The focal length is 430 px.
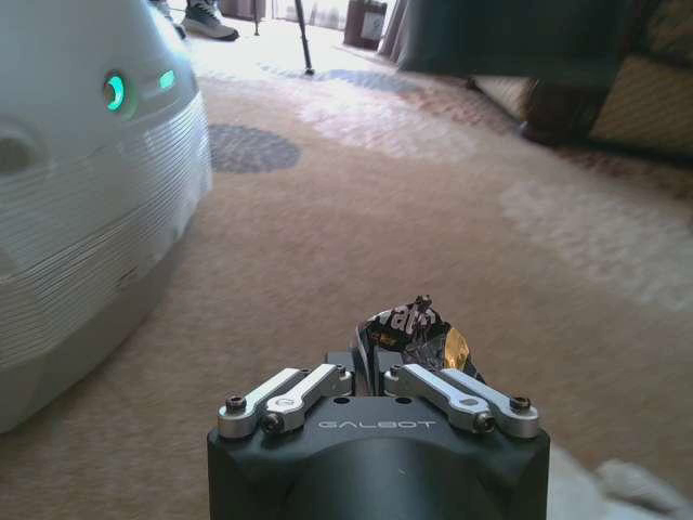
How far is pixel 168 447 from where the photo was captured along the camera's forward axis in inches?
13.12

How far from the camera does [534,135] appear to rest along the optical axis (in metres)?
1.34
